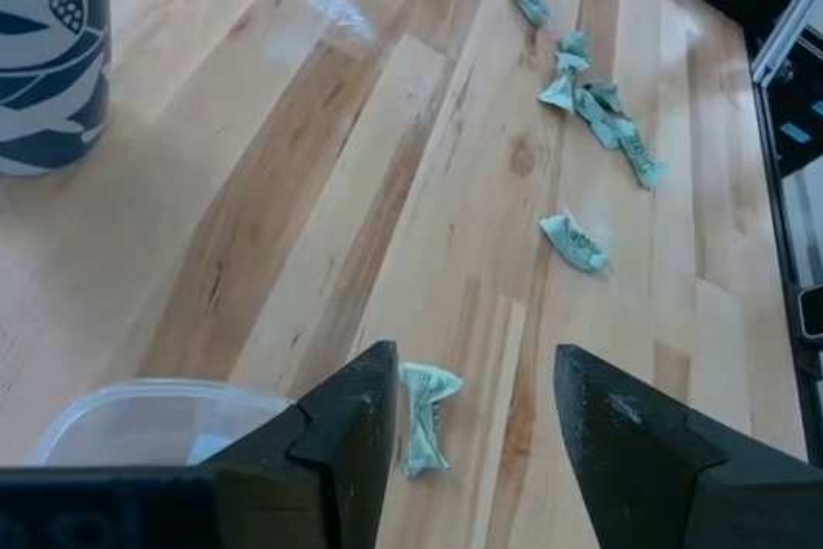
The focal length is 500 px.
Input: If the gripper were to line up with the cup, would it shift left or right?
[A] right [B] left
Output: [B]
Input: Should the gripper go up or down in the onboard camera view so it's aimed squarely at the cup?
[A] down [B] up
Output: [B]
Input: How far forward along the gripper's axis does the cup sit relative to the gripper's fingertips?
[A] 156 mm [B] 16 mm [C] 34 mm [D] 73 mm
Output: [D]
